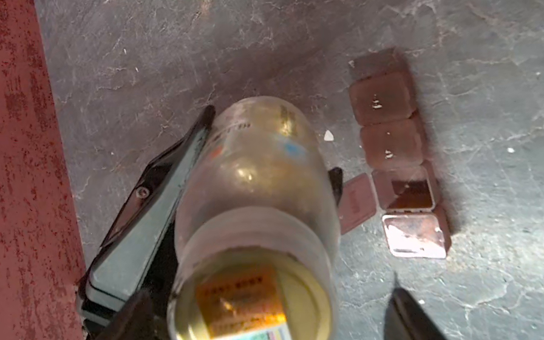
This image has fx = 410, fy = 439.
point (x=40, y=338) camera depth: 73.0 centimeters.
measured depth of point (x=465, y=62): 24.8 centimeters.
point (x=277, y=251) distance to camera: 9.5 centimeters.
